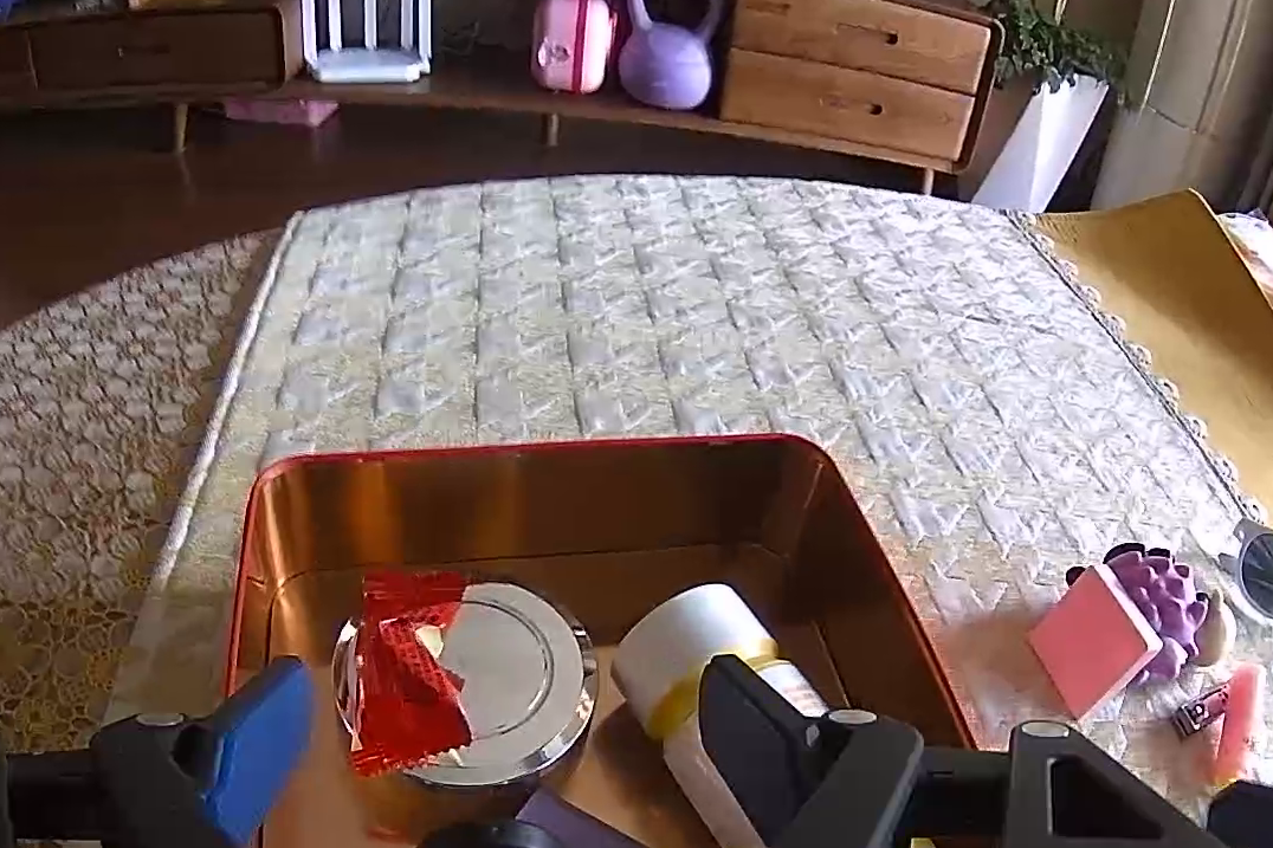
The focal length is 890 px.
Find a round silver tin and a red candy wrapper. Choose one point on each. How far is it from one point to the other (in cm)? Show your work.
Round silver tin: pixel (504, 679), depth ~ 24.4 cm
Red candy wrapper: pixel (405, 673), depth ~ 22.2 cm
Offset across the image ~ 2.6 cm
Depth offset = 24.4 - 22.2 = 2.2 cm
Straight-line distance = sqrt(offset across the image**2 + depth offset**2) = sqrt(2.6**2 + 2.2**2) = 3.4 cm
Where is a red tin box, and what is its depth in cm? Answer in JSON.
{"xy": [398, 468], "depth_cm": 26.9}
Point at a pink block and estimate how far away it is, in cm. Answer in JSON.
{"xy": [1097, 638], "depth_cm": 26.4}
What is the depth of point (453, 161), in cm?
169.5
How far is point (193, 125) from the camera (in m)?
1.831
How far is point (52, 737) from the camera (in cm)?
25.5
